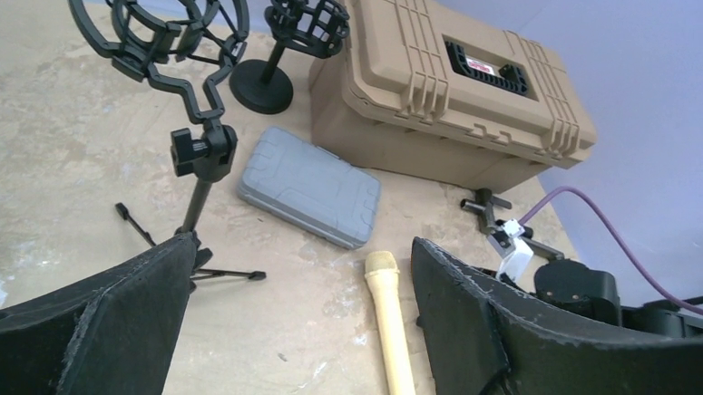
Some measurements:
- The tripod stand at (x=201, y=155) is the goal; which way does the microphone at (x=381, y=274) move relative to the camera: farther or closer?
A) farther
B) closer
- B) closer
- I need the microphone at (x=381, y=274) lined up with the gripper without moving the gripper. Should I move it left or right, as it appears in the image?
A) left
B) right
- A) left
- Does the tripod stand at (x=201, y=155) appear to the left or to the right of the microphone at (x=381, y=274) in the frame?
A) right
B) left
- B) left
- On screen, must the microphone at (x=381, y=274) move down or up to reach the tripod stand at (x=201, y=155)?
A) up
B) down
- A) up
